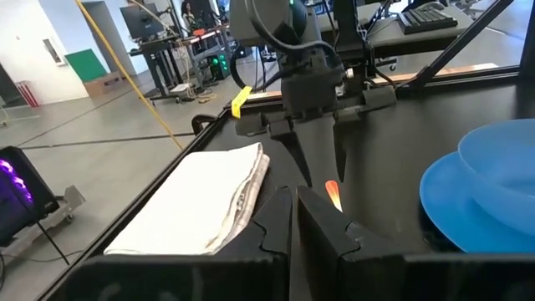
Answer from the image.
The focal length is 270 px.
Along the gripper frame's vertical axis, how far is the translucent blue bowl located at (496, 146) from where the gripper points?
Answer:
5.3 cm down
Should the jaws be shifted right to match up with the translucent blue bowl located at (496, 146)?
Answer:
yep
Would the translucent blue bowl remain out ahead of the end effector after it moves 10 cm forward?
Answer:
yep
